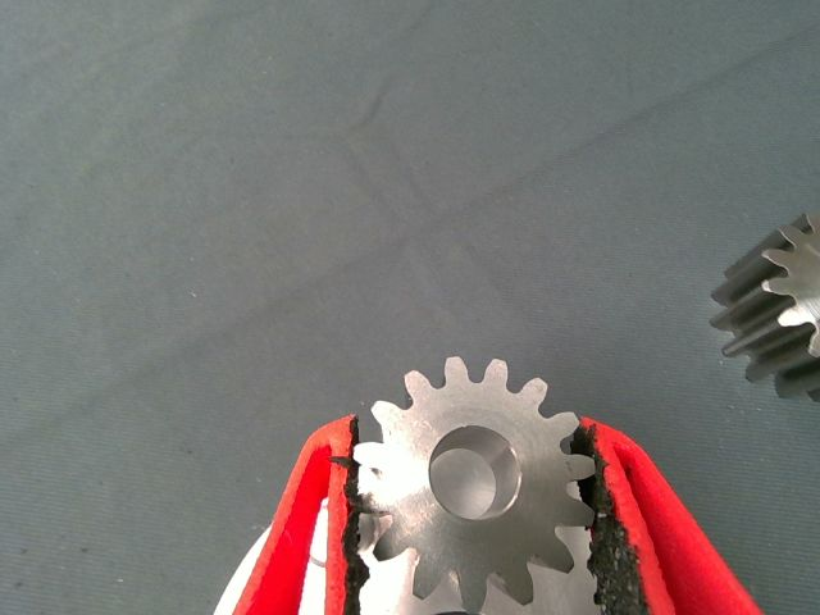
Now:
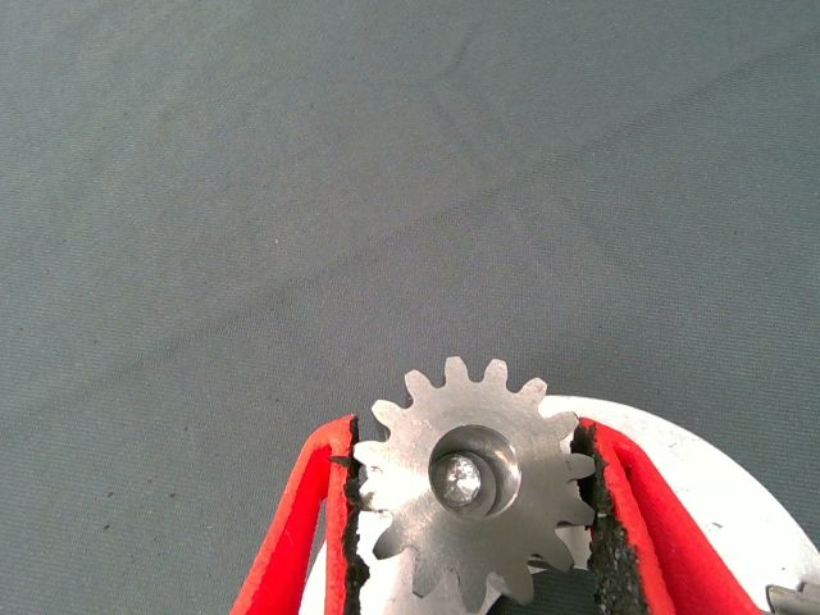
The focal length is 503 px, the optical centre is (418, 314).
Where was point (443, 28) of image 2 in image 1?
[360, 81]
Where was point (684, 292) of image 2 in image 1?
[580, 334]
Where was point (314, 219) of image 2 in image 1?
[230, 272]
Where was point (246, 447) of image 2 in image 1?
[158, 499]
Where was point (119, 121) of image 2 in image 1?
[47, 178]
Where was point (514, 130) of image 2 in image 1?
[423, 179]
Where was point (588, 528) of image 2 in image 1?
on the gripper
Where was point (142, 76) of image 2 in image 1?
[71, 133]
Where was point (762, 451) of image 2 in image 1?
hidden
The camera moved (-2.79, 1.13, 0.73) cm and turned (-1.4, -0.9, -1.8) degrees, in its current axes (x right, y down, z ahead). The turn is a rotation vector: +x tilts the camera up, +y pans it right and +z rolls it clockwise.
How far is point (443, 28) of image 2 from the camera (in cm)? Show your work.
Match in image 1: (360, 81)
Lens distortion: small
Without the rotation = (360, 81) rotated by (1.4, 0.9, 1.8) degrees = (375, 65)
Shift in x = 375 - 443 = -68 px
Pixels from centre = 375 - 418 = -43 px
Depth = (focal length · move right - pixels from centre · move ahead) / shift = (503 · (-2.79) - (-43) · 0.73) / (-68) = (-1403.37 - (-31.39)) / (-68) = -1371.98 / (-68) = 20.2 cm
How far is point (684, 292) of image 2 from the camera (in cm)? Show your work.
Match in image 1: (580, 334)
Lens distortion: small
Without the rotation = (580, 334) rotated by (1.4, 0.9, 1.8) degrees = (588, 327)
Shift in x = 588 - 684 = -96 px
Pixels from centre = 588 - 418 = 170 px
Depth = (focal length · move right - pixels from centre · move ahead) / shift = (503 · (-2.79) - 170 · 0.73) / (-96) = (-1403.37 - 124.1) / (-96) = -1527.47 / (-96) = 15.9 cm
